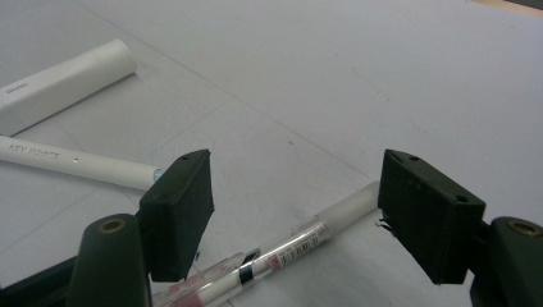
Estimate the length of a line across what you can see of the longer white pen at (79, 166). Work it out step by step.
Physical span ~ 1.2 cm
Opposite edges: (77, 176), (82, 152)
Apparent span = sqrt((82 - 77)**2 + (176 - 152)**2) = 25 px
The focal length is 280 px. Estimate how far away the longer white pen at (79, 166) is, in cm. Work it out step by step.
Distance from the camera = focal length * physical span / apparent span = 280 * 1.2 / 25 = 13.4 cm
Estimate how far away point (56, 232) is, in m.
0.13
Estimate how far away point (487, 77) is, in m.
0.22
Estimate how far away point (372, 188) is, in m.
0.14
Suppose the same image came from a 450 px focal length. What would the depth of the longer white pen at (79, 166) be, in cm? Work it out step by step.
Distance from the camera = focal length * physical span / apparent span = 450 * 1.2 / 25 = 21.6 cm
